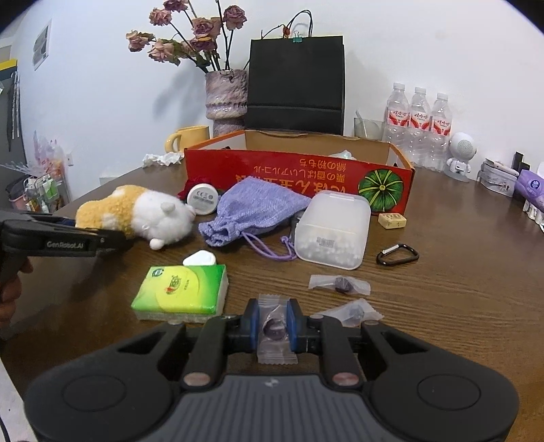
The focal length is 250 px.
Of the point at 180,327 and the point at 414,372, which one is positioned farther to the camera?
the point at 180,327

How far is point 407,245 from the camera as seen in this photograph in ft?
0.817

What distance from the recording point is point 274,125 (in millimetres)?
618

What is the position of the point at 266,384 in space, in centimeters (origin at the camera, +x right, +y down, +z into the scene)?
(-0.2, 3.3, 5.4)

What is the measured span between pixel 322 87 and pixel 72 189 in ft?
5.617

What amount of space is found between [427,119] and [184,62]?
81.7 cm

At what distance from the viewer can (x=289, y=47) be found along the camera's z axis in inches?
19.73

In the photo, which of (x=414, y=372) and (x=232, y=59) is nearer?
(x=414, y=372)

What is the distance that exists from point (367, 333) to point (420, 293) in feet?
0.493

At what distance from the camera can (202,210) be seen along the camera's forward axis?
0.313 metres

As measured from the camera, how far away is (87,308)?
0.578ft

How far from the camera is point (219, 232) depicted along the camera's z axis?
9.41 inches

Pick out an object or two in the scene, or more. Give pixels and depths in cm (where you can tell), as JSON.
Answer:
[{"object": "clear candy wrapper", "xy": [274, 335]}, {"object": "box", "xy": [299, 179], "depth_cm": 32.6}, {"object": "tissue pack", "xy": [182, 292], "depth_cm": 16.9}, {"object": "plush toy", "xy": [136, 213], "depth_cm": 24.1}, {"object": "pouch", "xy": [258, 211], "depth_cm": 26.3}, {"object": "black carabiner", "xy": [398, 254], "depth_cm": 24.4}]

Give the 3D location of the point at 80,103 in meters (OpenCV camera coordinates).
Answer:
(-1.075, -0.791, 0.928)

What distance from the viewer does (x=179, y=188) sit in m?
0.419

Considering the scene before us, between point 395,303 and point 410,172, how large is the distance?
0.175 meters

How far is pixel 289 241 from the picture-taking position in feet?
0.841

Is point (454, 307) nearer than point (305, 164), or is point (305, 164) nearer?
point (454, 307)
